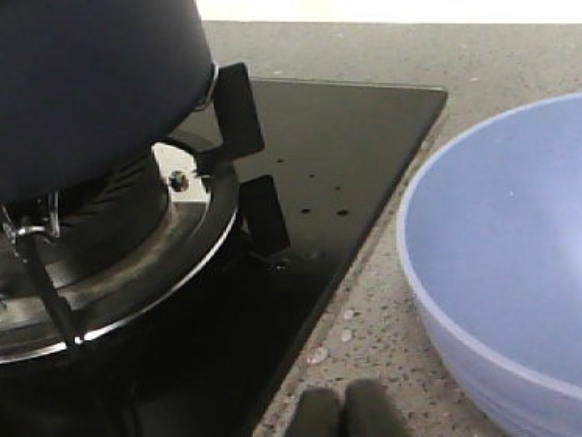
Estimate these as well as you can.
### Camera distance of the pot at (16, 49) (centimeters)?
25.9 cm

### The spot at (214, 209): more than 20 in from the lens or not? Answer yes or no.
No

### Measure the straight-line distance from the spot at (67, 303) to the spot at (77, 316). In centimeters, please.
1.0 cm

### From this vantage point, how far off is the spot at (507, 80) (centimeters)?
44.1 cm

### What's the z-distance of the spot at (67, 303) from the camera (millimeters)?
313 mm

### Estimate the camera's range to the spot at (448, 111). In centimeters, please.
42.7 cm

